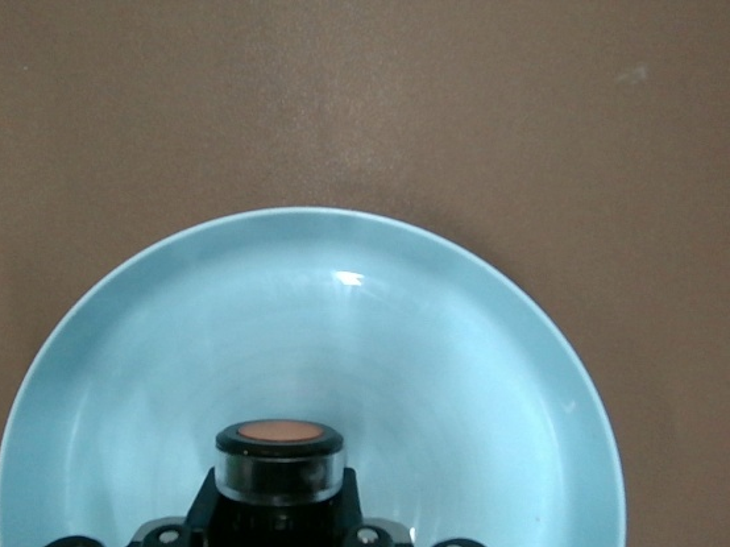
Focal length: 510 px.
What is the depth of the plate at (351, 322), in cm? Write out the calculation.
Real size ≈ 17.0 cm
Opposite edges: (28, 374), (611, 433)
Size in the image = √((611 - 28)² + (433 - 374)²) = 586 px
Distance from the camera = focal length × real size / size in the image = 510 × 17.0 / 586 = 14.8 cm
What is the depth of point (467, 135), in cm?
16.2
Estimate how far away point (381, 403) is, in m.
0.161
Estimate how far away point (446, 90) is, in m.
0.161
